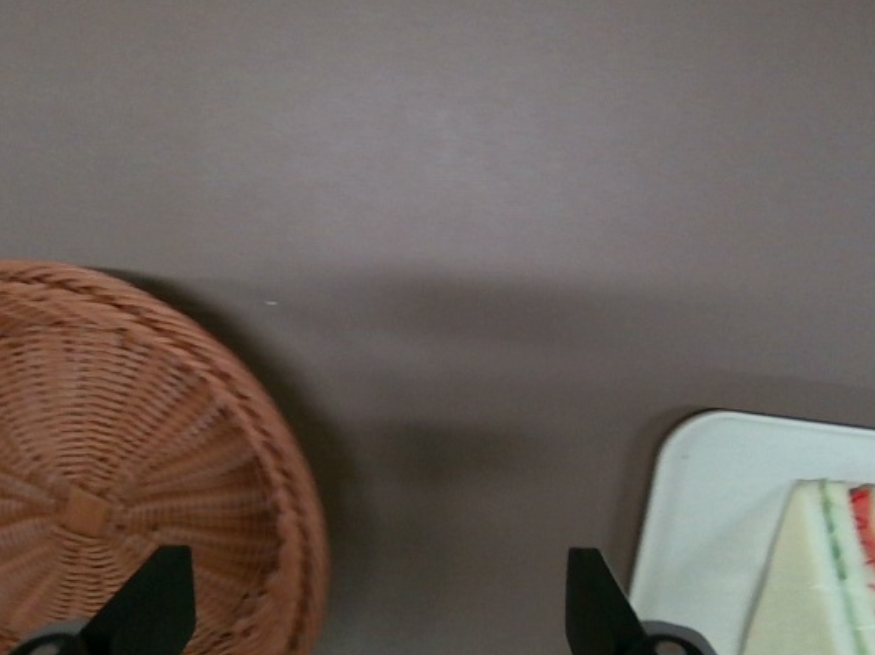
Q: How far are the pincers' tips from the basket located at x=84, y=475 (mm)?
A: Around 278mm to the basket located at x=84, y=475.
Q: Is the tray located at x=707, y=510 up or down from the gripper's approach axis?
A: Move down.
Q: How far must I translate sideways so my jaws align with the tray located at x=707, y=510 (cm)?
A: I'd say 16.9cm to the right.
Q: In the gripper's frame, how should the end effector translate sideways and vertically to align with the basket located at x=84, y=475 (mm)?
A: It's 188mm to the left and 52mm down.
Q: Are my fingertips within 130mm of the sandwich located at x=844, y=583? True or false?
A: False
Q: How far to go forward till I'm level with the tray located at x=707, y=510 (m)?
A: About 0.185m.
